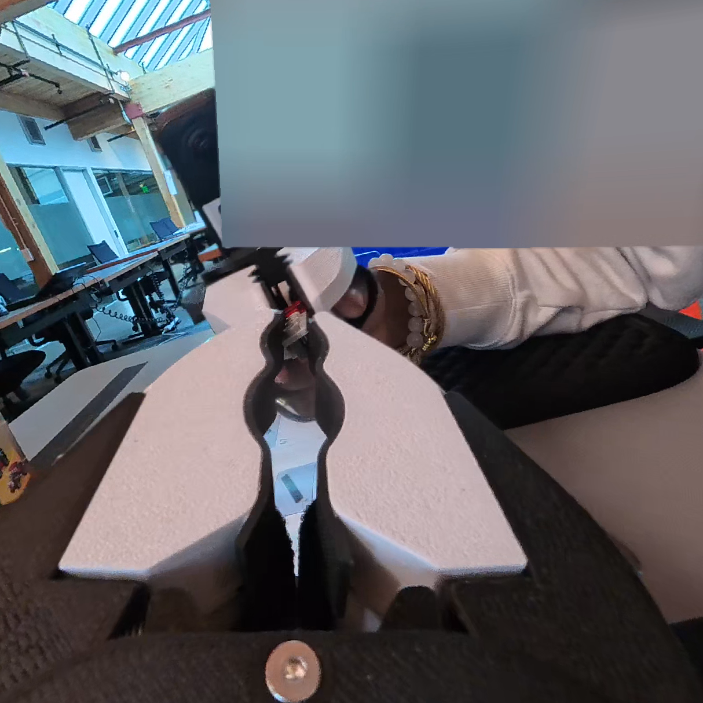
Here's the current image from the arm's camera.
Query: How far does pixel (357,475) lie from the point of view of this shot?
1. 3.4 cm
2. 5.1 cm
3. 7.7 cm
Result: 3.
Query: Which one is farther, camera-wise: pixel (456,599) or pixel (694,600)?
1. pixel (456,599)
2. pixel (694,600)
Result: 2.
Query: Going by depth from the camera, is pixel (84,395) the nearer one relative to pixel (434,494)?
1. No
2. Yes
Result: 1.
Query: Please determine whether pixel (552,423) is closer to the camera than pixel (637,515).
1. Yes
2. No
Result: 2.
